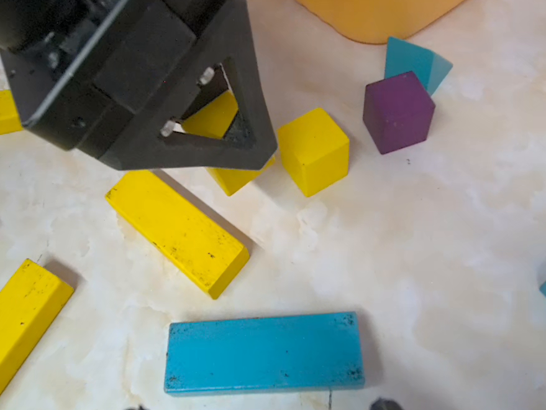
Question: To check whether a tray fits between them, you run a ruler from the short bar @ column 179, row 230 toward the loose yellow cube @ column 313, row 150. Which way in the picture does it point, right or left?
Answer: Right.

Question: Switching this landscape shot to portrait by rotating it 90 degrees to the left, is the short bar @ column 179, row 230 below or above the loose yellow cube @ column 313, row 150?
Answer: Below.

